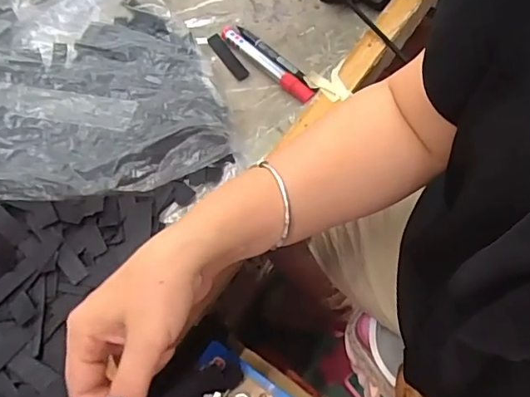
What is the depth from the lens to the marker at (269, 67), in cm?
53.9
